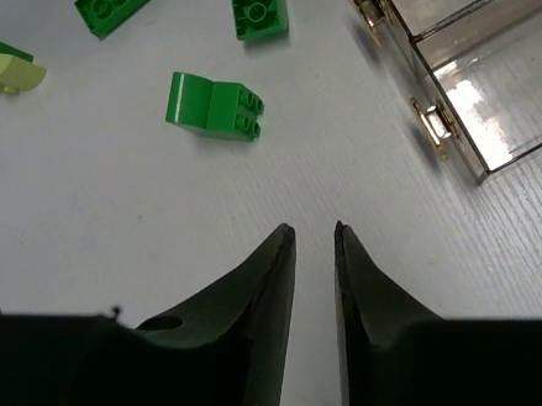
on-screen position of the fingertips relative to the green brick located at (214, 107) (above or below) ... Below.
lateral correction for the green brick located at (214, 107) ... Left 2.8 inches.
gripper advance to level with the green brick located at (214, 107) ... 5.8 inches.
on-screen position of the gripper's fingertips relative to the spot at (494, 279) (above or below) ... Above.
